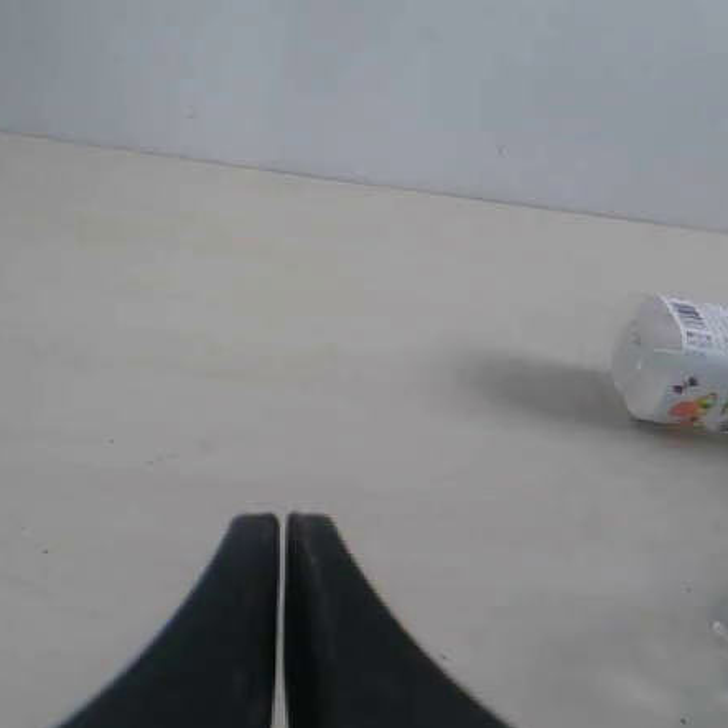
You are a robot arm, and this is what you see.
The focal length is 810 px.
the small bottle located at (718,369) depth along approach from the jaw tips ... 29.7 centimetres
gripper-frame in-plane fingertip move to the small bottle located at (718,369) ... right by 22.6 centimetres, then down by 8.3 centimetres
